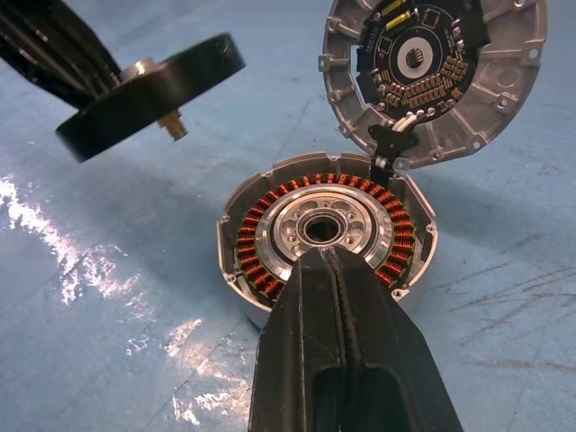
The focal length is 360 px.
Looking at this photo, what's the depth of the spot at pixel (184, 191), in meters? 0.234 meters.
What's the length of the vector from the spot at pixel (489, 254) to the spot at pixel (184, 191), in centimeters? 18.0 centimeters.
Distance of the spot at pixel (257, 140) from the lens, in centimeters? 25.9 centimeters.
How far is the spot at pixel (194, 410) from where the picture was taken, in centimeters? 14.3 centimeters.
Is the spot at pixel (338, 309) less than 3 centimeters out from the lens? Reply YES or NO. NO.
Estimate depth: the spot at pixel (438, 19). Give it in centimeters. 14.0 centimeters.
